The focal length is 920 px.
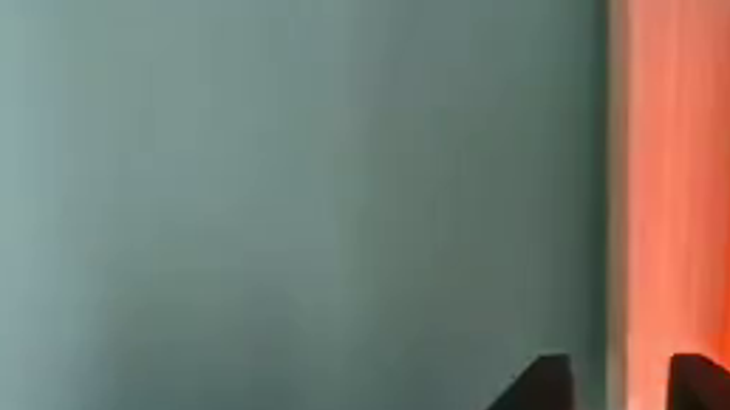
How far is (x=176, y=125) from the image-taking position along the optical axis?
0.720 feet

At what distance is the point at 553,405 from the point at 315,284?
0.138m

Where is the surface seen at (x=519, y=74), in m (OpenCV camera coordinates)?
(0.039, -0.032, 0.229)

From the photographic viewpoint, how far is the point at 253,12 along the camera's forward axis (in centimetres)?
22.1

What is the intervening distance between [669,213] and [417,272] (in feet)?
0.207

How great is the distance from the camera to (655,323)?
0.631ft

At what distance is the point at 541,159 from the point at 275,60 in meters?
0.067

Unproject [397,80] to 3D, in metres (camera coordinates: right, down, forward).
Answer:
(0.009, -0.029, 0.226)

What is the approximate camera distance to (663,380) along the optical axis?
0.626ft

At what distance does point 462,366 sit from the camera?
22.7 cm

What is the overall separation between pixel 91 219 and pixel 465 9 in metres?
0.097

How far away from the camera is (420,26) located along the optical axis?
226 mm

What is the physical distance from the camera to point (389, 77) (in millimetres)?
225

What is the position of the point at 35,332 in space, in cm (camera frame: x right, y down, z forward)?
(-6.9, 2.8, 21.6)

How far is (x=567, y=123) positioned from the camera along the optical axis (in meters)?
0.230

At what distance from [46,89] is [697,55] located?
0.140 metres

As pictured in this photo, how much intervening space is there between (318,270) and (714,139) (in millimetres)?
95

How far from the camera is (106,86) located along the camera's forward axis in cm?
21.8
